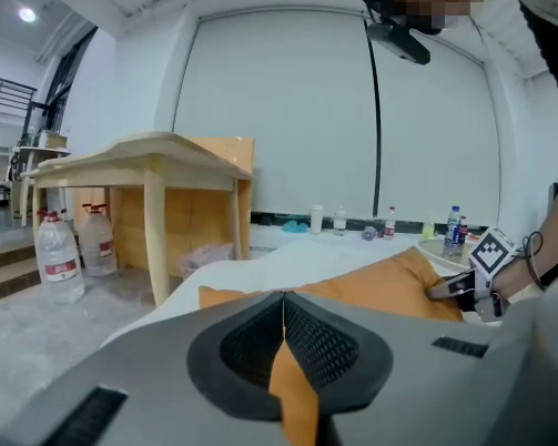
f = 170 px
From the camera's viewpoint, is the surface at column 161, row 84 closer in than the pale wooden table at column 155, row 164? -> No
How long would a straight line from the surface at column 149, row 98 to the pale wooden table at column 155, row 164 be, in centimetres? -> Just about 138.6 centimetres.
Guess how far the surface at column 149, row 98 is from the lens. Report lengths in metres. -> Close to 0.981 metres.
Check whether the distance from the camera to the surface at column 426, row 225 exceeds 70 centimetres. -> Yes
